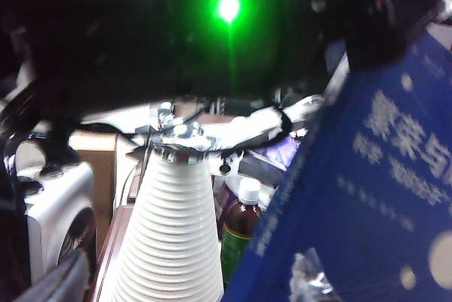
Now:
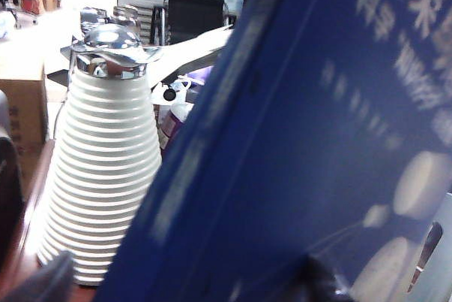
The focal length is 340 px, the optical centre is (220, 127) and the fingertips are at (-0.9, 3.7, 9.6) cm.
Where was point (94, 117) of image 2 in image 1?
[164, 195]
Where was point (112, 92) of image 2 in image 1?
[179, 175]
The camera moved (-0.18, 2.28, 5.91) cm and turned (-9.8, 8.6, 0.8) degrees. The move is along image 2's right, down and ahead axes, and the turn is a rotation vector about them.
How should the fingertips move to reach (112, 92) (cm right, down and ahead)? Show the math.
Match in image 1: (179, 175)
Lens distortion: small
Corrected for the turn = (179, 175) rotated by (9.8, -8.6, -0.8) degrees = (127, 118)
Disparity in y = 118 − 92 = 26 px
Pixels from centre = 118 − 127 = -9 px
Depth = (focal length × move down − pixels from centre × move ahead) / disparity = (340 × 2.28 − (-9) × 5.91) / 26 = (775.2 − (-53.19)) / 26 = 828.39 / 26 = 31.9 cm
Right of the camera = (x − centre x) × depth / focal length = (112 − 220) × 31.9 / 340 = -10.1 cm
Down from the camera = (y − centre y) × depth / focal length = (92 − 127) × 31.9 / 340 = -3.3 cm
Offset = (right, down, depth) − fingertips = (-10.1, -3.3, 31.9) − (-0.9, 3.7, 9.6) = (-9.2, -7.0, 22.3) cm
If I closed now, would that point be between the fingertips? no
